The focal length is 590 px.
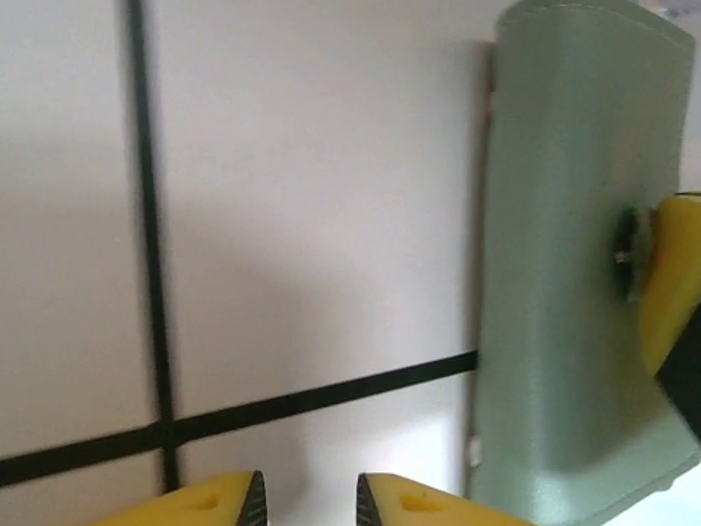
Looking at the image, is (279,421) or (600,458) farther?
(600,458)

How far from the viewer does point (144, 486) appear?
0.270 ft

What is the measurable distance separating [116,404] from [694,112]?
19.4cm

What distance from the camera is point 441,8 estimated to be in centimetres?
12.3

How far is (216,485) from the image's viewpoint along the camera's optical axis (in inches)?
3.22

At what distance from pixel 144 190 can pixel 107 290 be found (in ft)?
0.050

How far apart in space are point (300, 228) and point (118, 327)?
0.035 meters

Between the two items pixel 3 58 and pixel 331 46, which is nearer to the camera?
pixel 3 58

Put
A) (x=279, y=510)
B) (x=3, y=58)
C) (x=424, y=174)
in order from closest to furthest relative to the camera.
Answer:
(x=3, y=58) → (x=279, y=510) → (x=424, y=174)

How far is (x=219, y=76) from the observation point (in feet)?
0.299

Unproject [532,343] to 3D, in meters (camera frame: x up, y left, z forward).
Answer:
(-0.016, -0.036, 0.120)

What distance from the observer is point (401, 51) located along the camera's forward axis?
0.116m

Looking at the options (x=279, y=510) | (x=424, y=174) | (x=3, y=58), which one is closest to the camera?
(x=3, y=58)

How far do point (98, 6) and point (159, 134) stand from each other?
0.019 m

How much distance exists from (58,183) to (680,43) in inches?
5.46

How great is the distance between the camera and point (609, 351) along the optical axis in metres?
0.132

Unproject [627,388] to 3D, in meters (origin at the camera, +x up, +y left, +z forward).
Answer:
(-0.029, -0.063, 0.137)

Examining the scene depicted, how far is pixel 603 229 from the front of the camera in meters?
0.129

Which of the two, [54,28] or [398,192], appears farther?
[398,192]

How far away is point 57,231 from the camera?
0.248ft

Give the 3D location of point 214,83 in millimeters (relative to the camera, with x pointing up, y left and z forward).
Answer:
(28, 21, 91)

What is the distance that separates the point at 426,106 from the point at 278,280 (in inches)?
1.93

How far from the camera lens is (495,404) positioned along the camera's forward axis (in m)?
0.123
